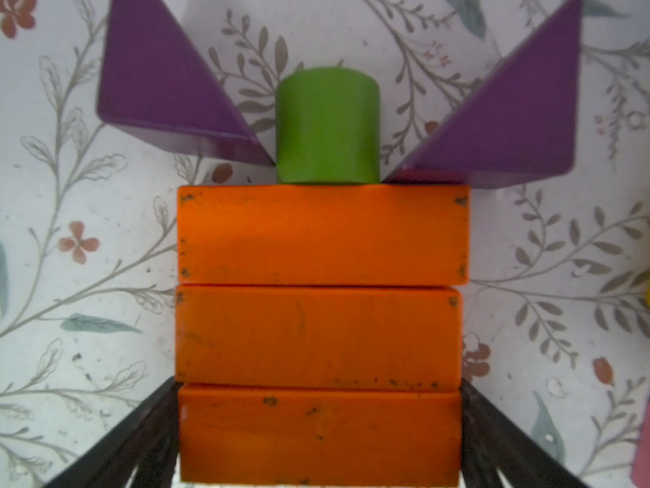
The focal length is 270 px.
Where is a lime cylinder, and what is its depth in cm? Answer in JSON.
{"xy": [327, 100], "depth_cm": 7.9}
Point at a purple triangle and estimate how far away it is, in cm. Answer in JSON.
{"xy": [506, 139], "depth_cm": 6.6}
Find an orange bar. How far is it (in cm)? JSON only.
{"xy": [278, 234], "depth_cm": 8.3}
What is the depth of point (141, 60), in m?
0.067
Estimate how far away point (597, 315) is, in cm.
9.6
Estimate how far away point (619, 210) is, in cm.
9.5
